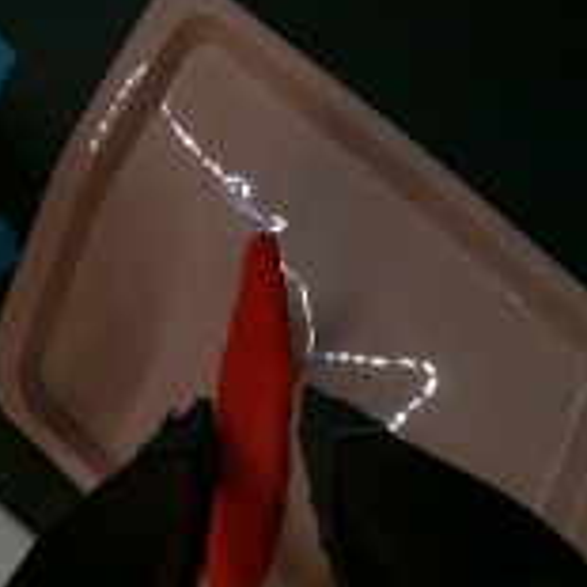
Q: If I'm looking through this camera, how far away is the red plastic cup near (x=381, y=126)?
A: No red plastic cup in this image.
